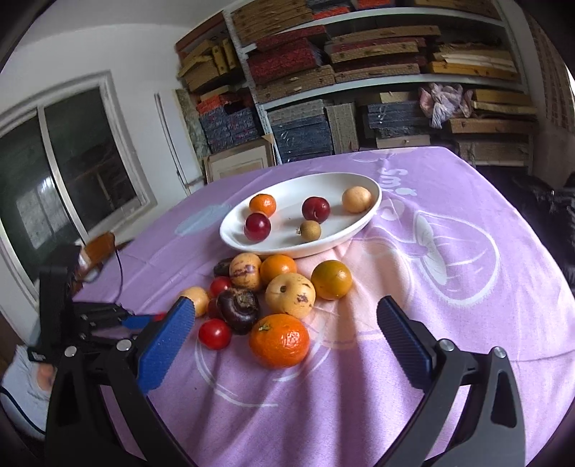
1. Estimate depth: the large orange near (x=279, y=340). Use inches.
about 5.9in
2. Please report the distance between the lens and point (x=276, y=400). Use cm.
about 13.5cm
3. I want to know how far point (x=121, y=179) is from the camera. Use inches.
about 49.8in
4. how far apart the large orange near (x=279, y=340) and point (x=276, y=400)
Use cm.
about 5.1cm
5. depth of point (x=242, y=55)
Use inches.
about 44.5in
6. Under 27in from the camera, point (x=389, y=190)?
yes
